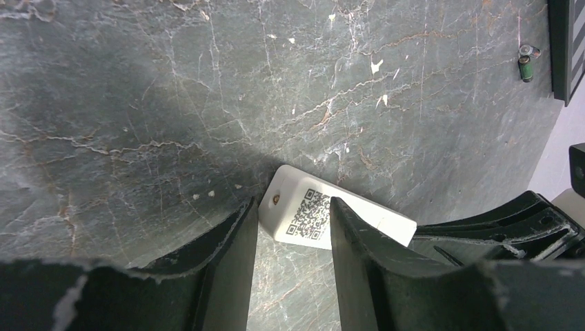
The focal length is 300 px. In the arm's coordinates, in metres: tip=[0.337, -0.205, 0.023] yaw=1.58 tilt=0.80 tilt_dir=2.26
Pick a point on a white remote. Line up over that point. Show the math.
White remote: pixel (293, 210)
Going straight down, the gripper lands at: (293, 203)
Offset right in the picture ~ -0.004 m
Offset up in the picture ~ 0.001 m
Picture right, in the arm's axes = (cos(yaw), sin(yaw)) = (cos(1.58), sin(1.58)) = (-0.009, 1.000)
Picture up, in the arm's axes = (-sin(yaw), cos(yaw)) = (-1.000, -0.009)
Move = offset right * picture right + offset up * picture up = -0.004 * (-0.009, 1.000) + 0.001 * (-1.000, -0.009) = (-0.001, -0.004) m
Target = tip + move = (0.337, -0.205) + (-0.001, -0.004) = (0.336, -0.209) m
Length of the move = sqrt((-0.001)**2 + (-0.004)**2) = 0.004 m
Lined up before the move (within 0.02 m)? 0.004 < 0.02, so yes
